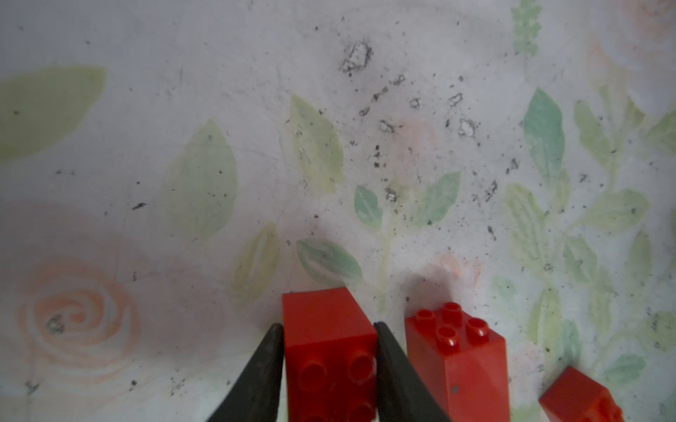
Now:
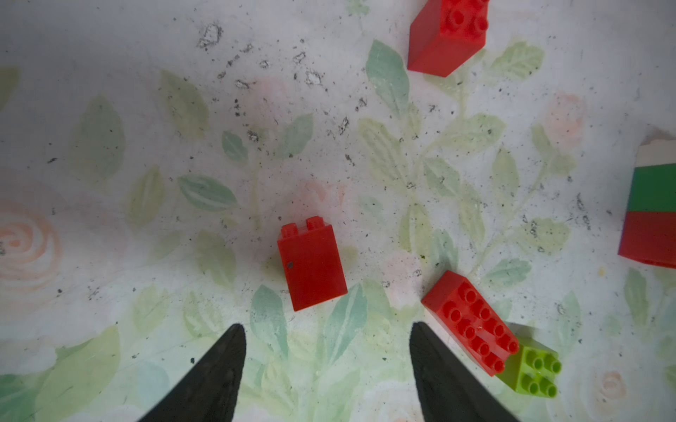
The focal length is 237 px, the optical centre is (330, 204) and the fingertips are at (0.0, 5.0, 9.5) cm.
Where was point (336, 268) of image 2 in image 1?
[503, 394]
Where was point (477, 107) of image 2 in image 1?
[626, 182]
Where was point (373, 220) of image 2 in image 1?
[505, 306]
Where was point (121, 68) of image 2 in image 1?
[240, 86]
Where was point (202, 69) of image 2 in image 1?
[342, 100]
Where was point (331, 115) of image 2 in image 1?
[480, 177]
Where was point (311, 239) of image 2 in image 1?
[480, 357]
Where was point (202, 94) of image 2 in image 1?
[339, 134]
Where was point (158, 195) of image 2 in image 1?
[271, 262]
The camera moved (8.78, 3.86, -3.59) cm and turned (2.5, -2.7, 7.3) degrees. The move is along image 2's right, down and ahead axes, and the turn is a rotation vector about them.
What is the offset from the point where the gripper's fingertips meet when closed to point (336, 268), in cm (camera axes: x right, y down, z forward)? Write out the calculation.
In image 1: (503, 394)
Lens distortion: small
With the camera's turn undone = (503, 394) rotated by (-2.5, 2.7, -7.3) degrees = (553, 393)
Disparity in x = 553 - 336 = 217 px
Pixels from centre = 553 - 330 = 223 px
Depth = (focal length * move right - pixels from centre * move ahead) / disparity = (237 * 8.78 - 223 * (-3.59)) / 217 = (2080.86 - (-800.57)) / 217 = 2881.43 / 217 = 13.3 cm
Right of the camera ≈ 0.3 cm
Down from the camera ≈ 3.4 cm
From the fingertips = (right, down, depth) - fingertips = (0.3, 3.4, 13.3) - (0.0, 5.0, 9.5) = (0.3, -1.6, 3.8) cm
Would closing now pinch that exact spot? no
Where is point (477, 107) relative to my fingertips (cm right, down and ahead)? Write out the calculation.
In image 1: (626, 182)
Lens distortion: small
With the camera's turn undone = (626, 182) rotated by (-2.5, 2.7, -7.3) degrees = (649, 151)
Disparity in x = 649 - 477 = 172 px
Pixels from centre = 649 - 330 = 319 px
Depth = (focal length * move right - pixels from centre * move ahead) / disparity = (237 * 8.78 - 319 * (-3.59)) / 172 = (2080.86 - (-1145.21)) / 172 = 3226.07 / 172 = 18.8 cm
Right of the camera ≈ 11.7 cm
Down from the camera ≈ -7.2 cm
From the fingertips = (right, down, depth) - fingertips = (11.7, -7.2, 18.8) - (0.0, 5.0, 9.5) = (11.7, -12.2, 9.3) cm
Would closing now pinch that exact spot? no
